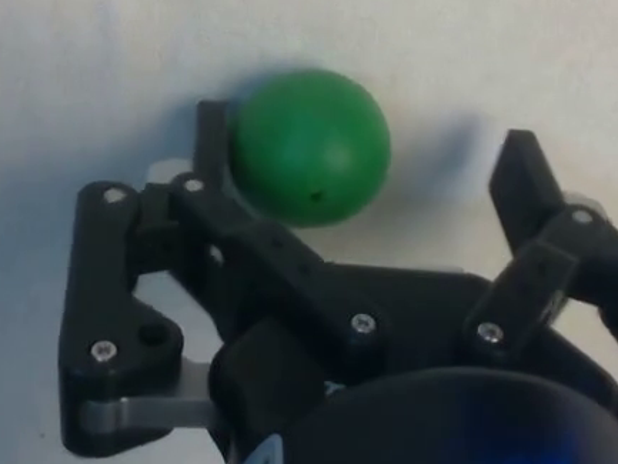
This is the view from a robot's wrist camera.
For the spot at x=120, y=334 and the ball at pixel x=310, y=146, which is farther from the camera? the ball at pixel x=310, y=146
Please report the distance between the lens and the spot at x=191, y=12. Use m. 0.235 m
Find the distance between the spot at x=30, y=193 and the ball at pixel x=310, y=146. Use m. 0.093 m
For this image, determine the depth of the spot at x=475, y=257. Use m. 0.300 m
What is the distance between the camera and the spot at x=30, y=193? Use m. 0.260 m
